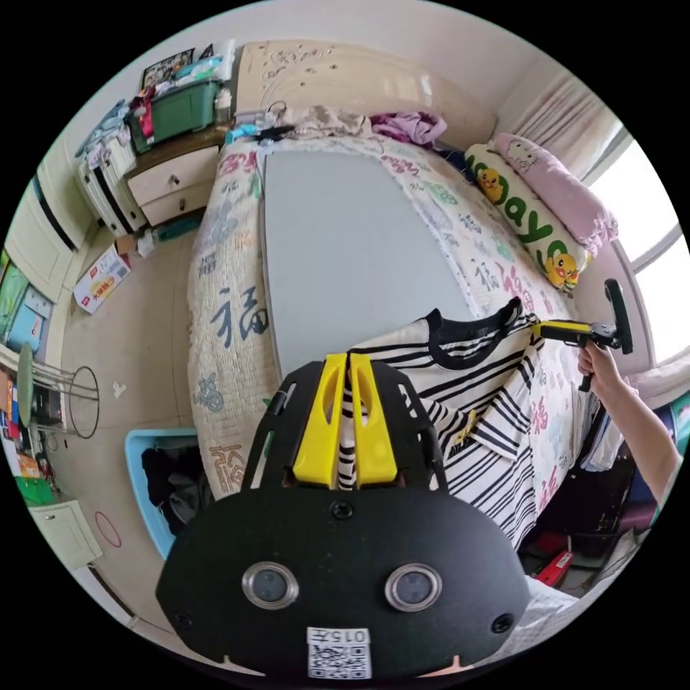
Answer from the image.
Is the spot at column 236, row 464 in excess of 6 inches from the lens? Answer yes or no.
Yes.
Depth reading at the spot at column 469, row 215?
23.3 inches from the camera.
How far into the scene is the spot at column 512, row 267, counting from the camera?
I'd say 22.2 inches.
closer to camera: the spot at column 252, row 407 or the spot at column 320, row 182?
It looks like the spot at column 252, row 407 is nearer.
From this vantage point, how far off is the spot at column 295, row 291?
Around 12.7 inches.
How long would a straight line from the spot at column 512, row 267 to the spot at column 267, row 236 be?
I'd say 32.0 inches.
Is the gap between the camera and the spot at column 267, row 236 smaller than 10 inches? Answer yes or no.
No.
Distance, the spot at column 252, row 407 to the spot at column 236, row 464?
roughly 3.7 inches
